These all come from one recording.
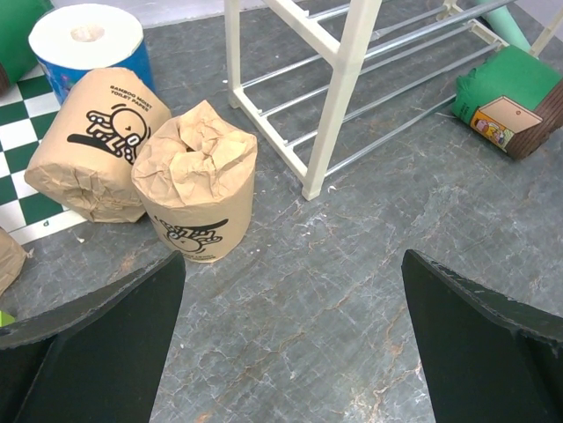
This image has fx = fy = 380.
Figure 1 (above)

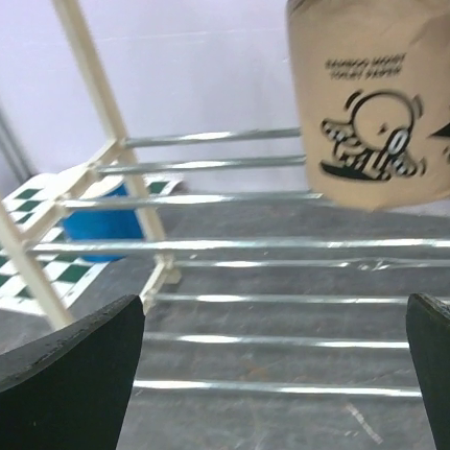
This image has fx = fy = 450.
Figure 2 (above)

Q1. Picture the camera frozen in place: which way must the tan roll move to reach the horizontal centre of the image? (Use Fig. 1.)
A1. right

